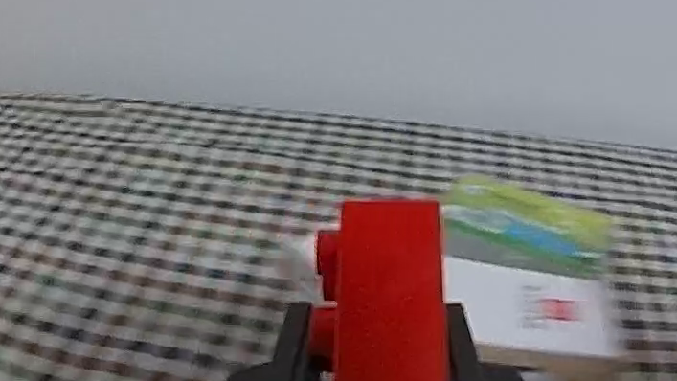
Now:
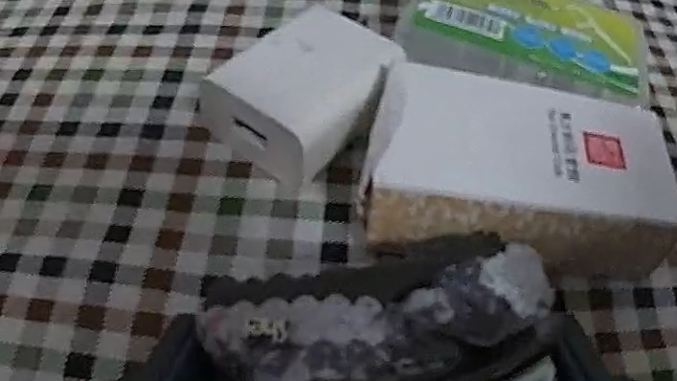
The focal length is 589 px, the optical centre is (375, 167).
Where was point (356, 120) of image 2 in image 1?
hidden
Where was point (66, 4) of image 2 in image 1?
[185, 179]
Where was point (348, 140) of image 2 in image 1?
hidden
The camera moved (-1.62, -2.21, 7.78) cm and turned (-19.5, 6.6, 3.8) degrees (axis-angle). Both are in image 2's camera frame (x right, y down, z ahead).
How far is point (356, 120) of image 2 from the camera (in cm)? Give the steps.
Match in image 1: hidden, so can't triangulate
Estimated depth ≈ 17.6 cm
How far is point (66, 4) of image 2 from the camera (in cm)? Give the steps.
Match in image 1: (185, 179)
Lens distortion: too large to triangulate
Estimated depth ≈ 22.9 cm
